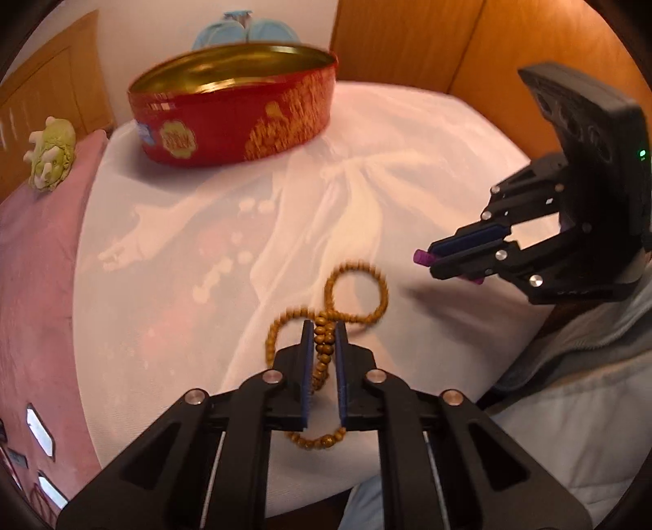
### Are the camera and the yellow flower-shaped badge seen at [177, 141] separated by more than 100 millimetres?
yes

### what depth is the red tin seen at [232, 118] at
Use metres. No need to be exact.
I'd say 0.18 metres.

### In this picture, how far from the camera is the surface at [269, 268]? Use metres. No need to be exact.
Approximately 0.17 metres.

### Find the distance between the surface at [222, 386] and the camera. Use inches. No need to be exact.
It's roughly 5 inches from the lens.

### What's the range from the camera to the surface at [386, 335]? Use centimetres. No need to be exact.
The depth is 16 centimetres.

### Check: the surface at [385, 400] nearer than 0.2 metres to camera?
yes

